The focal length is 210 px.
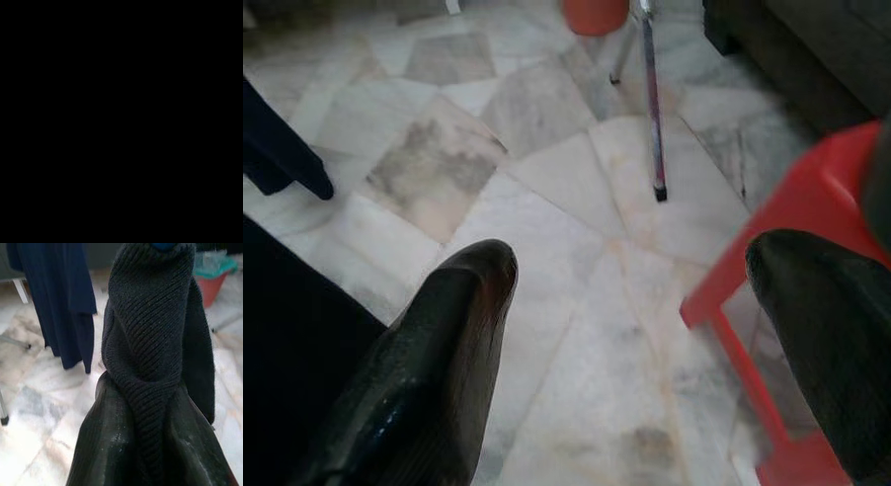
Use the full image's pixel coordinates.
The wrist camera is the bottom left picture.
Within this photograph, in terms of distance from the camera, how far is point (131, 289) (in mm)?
65

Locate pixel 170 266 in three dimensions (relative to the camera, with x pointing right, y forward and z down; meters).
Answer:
(0.015, 0.063, -0.030)

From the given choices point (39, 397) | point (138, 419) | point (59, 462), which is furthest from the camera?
point (39, 397)

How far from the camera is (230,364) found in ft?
3.374

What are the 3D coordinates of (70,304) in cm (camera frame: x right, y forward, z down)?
(-14.1, 56.2, -16.6)

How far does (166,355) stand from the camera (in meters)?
0.065

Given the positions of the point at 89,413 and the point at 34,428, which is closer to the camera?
the point at 89,413

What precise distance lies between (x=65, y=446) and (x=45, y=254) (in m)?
0.662

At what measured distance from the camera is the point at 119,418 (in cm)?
5.7

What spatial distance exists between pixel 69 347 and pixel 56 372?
0.287 m

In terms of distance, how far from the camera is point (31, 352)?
112.5 centimetres

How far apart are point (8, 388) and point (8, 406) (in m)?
0.101

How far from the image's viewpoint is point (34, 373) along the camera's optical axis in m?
1.025

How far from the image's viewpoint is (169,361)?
65 mm

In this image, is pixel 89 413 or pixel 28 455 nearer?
pixel 89 413

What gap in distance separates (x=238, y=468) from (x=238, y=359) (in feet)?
1.786

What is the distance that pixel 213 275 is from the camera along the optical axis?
110.7 centimetres
